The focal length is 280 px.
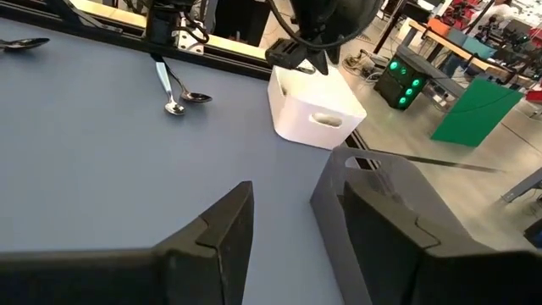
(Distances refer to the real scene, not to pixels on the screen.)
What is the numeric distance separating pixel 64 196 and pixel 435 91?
3785 mm

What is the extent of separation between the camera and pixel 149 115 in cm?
39.4

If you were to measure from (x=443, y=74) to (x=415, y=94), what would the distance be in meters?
0.336

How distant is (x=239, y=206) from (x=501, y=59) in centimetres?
362.4

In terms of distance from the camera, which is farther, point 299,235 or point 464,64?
point 464,64

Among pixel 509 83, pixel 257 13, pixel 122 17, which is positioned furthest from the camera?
pixel 509 83

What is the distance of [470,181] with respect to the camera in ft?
8.326

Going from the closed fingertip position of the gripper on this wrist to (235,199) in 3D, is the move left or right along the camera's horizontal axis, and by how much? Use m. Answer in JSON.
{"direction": "left", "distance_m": 0.021}

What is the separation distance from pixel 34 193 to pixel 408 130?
3.158m

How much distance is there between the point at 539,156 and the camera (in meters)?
3.581

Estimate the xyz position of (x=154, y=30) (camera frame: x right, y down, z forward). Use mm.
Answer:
(-216, -227, 512)

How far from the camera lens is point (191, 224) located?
0.070 metres

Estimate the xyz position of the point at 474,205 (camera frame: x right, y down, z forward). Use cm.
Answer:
(170.6, 45.0, 226.2)

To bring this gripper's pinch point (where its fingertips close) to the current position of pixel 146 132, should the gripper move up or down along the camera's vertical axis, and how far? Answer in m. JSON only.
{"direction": "up", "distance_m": 0.044}

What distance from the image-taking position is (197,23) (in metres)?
0.609

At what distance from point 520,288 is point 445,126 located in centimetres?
343.5

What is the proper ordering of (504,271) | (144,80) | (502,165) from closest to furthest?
(504,271)
(144,80)
(502,165)

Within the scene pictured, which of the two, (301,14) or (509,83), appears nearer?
(301,14)

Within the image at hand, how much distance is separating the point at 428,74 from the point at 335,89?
303.6cm

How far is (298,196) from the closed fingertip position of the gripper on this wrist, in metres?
0.270

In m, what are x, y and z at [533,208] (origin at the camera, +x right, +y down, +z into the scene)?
(2.483, 0.540, 2.558)

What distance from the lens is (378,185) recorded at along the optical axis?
0.400 meters

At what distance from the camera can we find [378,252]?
0.078 meters

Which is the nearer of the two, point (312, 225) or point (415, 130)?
point (312, 225)

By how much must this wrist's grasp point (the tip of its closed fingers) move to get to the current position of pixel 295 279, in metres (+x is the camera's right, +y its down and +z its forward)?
(0.016, 0.114, 0.175)

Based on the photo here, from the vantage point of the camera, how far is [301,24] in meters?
0.363

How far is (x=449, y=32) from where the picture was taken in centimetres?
298.0
